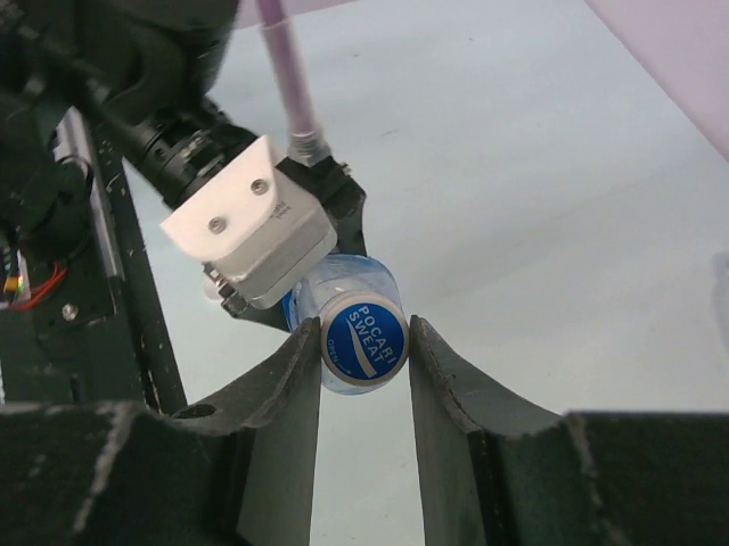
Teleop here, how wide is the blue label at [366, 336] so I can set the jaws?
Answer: ~2.3 cm
